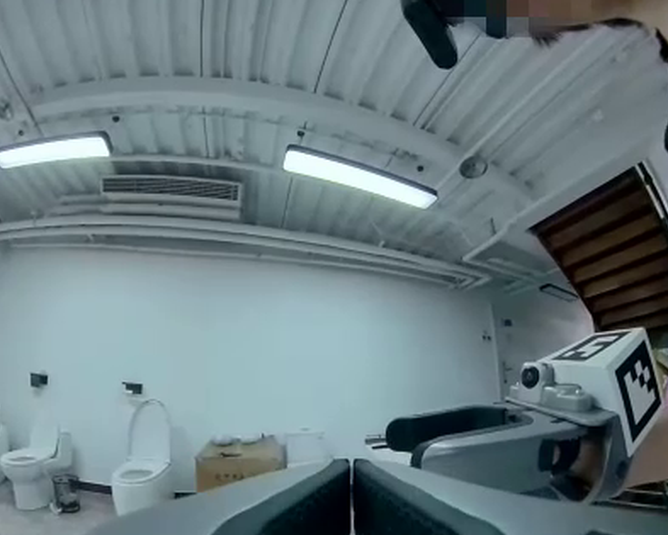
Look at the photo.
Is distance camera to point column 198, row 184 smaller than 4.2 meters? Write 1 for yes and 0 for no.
1
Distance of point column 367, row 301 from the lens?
3.26 meters
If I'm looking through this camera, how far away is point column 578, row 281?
2.59 meters
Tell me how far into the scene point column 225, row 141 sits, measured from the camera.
2.11 meters
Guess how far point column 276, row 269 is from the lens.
3.09 meters
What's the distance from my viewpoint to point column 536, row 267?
3.46 meters
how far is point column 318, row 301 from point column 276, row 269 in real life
0.65 meters
